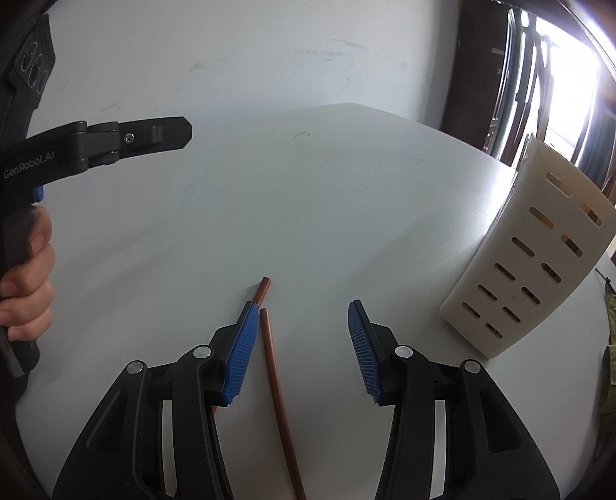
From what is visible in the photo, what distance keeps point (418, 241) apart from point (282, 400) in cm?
23.6

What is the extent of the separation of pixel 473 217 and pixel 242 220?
1.176ft

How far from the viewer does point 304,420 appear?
5.58 inches

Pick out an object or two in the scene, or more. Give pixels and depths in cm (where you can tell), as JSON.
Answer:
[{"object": "worktop", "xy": [308, 192], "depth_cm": 34.1}, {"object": "holder", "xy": [539, 262]}]

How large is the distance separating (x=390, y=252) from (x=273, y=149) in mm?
337

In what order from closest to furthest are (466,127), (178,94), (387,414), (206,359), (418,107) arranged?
(206,359), (387,414), (178,94), (418,107), (466,127)

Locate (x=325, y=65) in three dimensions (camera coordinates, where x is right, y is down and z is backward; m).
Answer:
(0.067, -0.719, -0.697)

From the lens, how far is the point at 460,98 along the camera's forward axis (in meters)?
1.34

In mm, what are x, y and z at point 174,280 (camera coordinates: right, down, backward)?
(-143, 29, -226)

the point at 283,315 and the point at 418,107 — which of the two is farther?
the point at 418,107

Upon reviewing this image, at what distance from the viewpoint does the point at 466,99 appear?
1.31 m

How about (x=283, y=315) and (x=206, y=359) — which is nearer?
(x=206, y=359)

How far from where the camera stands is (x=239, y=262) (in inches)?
9.67

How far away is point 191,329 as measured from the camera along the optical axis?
0.620 feet

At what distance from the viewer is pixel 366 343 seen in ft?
0.28

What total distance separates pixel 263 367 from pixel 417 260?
0.20 meters

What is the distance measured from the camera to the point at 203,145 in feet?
1.63

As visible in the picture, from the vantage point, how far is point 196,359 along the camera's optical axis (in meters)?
0.07
